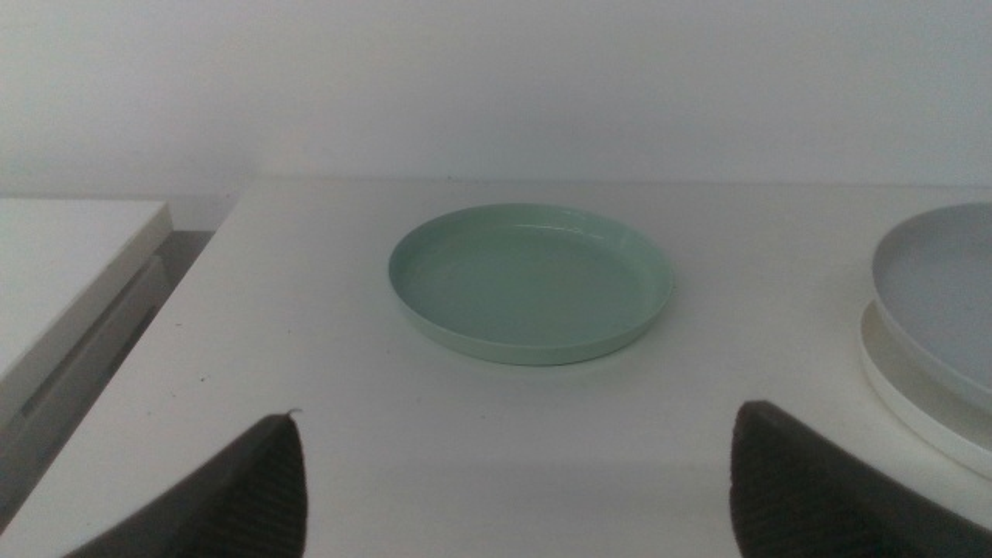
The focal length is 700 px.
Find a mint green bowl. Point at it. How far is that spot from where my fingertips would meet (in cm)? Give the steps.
Where the fingertips would meet: at (518, 462), depth ≈ 11.9 cm
Mint green bowl: at (532, 284), depth ≈ 47.7 cm
Forward = object depth - fingertip depth = 47.7 - 11.9 = 35.8 cm
Right of the fingertips ≈ 2.2 cm
Down from the fingertips ≈ -2.8 cm
Distance = √(forward² + right² + down²) = √(35.8² + 2.2² + (-2.8)²) = 36.0 cm
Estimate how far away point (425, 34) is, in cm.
57.1
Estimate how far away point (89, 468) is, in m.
0.333
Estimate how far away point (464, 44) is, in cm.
57.6
